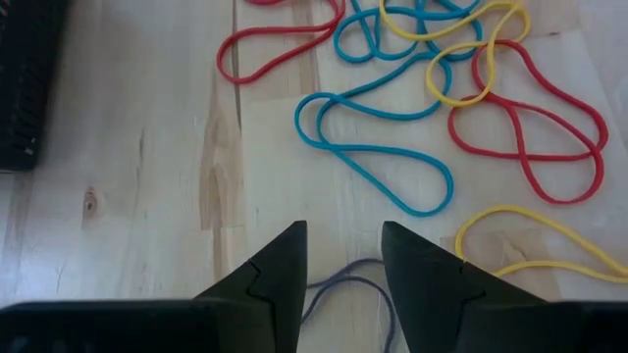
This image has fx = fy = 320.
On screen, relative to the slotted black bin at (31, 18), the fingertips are lower.
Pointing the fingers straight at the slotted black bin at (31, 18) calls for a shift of 164 millimeters left and 79 millimeters up.
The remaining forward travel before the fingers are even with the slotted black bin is 93 millimeters.
